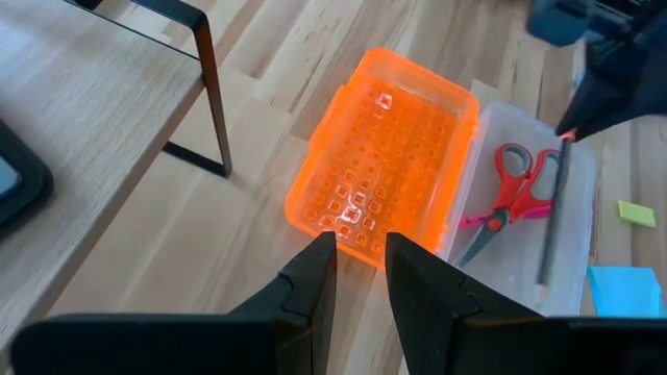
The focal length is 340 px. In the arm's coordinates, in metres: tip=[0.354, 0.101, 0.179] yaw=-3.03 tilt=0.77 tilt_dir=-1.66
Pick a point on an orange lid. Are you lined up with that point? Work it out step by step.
Orange lid: pixel (380, 156)
Spot straight below the gripper: (306, 302)
Error right in the image ≈ 0.071 m
Error up in the image ≈ 0.144 m
Image right, in the arm's axes = (cos(yaw), sin(yaw)) = (cos(-3.03), sin(-3.03)) = (-0.994, -0.111)
Image up, in the arm's axes = (-sin(yaw), cos(yaw)) = (0.111, -0.994)
Move = error right * image right + error up * image up = 0.071 * (-0.994, -0.111) + 0.144 * (0.111, -0.994) = (-0.055, -0.151) m
New position = tip + move = (0.354, 0.101) + (-0.055, -0.151) = (0.299, -0.050) m
Distance to move = sqrt((-0.055)^2 + (-0.151)^2) = 0.161 m
Lined up (within 0.02 m)? 0.161 >= 0.02, so no
